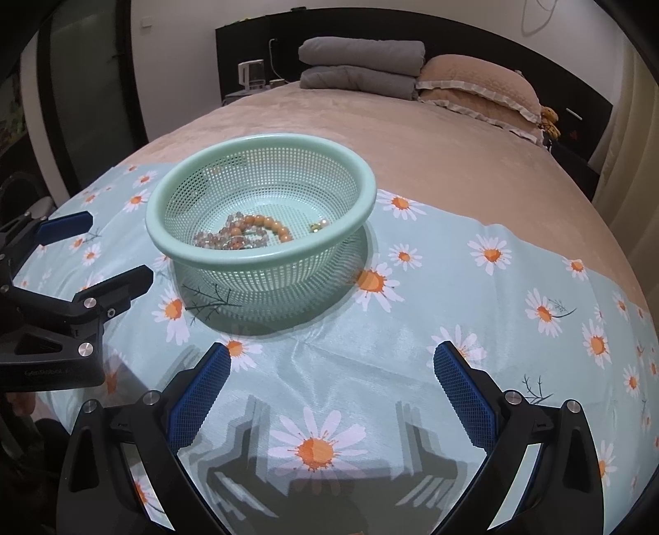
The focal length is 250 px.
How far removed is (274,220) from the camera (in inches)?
10.92

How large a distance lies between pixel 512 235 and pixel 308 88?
1.258 metres

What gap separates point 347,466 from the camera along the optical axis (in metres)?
0.131

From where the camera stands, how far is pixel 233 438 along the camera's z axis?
0.456 ft

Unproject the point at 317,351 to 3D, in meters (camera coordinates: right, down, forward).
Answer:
(-0.008, 0.060, 0.189)

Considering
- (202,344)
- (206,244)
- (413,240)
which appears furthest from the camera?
(413,240)

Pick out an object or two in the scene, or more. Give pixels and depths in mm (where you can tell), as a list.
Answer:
- daisy-print cloth (473, 312): 209 mm
- orange bead bracelet (267, 224)
- pearl earring (318, 225)
- mint green mesh basket (363, 177)

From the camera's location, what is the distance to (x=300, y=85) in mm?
1063

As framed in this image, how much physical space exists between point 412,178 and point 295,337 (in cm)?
30.3

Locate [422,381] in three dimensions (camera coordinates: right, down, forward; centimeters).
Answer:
(7.2, 8.3, 17.4)

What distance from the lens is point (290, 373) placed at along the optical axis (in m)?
0.177

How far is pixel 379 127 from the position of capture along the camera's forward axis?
0.538 metres

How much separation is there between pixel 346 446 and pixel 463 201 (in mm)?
348

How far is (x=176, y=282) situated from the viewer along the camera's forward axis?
223 millimetres

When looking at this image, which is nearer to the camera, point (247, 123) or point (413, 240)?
point (413, 240)

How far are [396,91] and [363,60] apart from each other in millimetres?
231

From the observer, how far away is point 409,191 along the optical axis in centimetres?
33.3

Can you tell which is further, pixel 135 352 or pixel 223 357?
pixel 135 352
